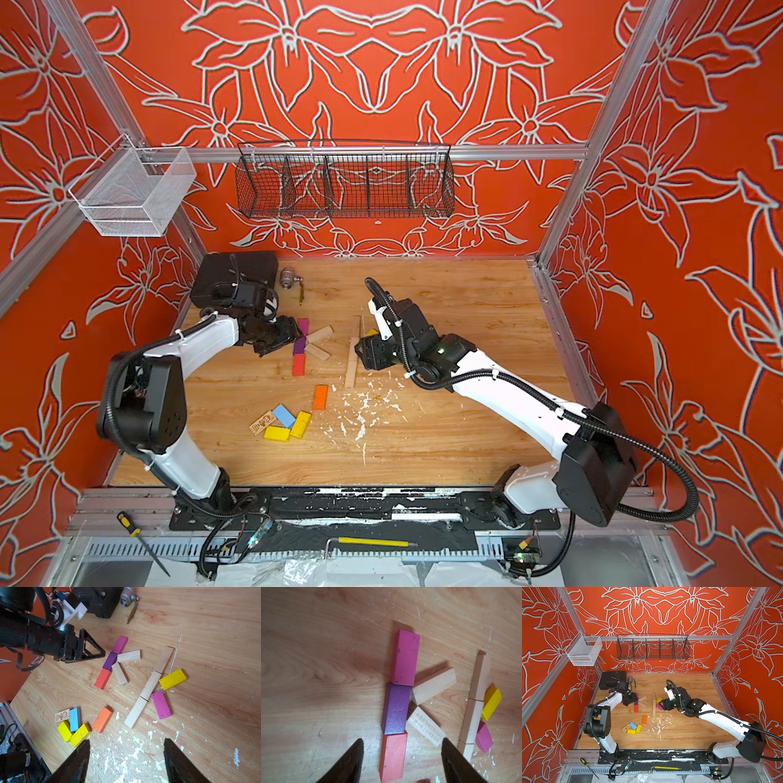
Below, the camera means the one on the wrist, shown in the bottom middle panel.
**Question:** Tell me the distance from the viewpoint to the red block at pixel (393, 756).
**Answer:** That's 5.8 inches.

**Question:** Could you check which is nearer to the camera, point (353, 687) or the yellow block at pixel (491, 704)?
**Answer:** Point (353, 687), by the look of it.

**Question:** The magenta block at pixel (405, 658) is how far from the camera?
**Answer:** 5.2 inches.

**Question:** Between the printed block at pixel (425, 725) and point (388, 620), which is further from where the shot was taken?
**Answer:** Farther: the printed block at pixel (425, 725)

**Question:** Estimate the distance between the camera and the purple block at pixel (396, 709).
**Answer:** Looks like 5.4 inches.

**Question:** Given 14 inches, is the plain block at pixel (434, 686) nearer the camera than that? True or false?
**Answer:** true

